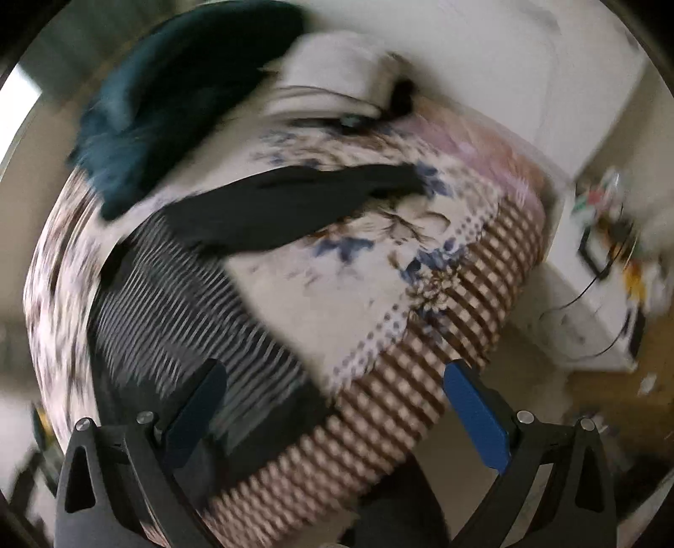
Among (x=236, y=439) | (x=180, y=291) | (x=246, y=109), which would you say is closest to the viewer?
(x=236, y=439)

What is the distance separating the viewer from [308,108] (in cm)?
39.8

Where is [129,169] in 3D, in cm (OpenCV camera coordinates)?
(-45.9, -26.2, 39.1)

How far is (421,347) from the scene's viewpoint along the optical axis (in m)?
0.319

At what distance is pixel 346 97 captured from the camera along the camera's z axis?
0.380m

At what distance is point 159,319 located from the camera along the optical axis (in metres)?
0.392

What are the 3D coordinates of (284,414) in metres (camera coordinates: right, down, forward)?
(-0.070, 0.173, 0.319)

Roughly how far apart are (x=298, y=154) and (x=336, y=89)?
0.148 meters

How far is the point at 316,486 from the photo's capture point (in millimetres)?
284

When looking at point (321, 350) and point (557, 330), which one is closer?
point (321, 350)

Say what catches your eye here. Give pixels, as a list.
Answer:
- white cabinet (598,287)

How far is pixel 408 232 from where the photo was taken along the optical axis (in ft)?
1.200

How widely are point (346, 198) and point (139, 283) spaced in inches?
17.50

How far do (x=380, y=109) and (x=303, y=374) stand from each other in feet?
1.617

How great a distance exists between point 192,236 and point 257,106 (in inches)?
14.77

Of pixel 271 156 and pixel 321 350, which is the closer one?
pixel 321 350

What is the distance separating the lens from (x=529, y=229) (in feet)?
1.136

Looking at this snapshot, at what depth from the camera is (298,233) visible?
1.257 ft
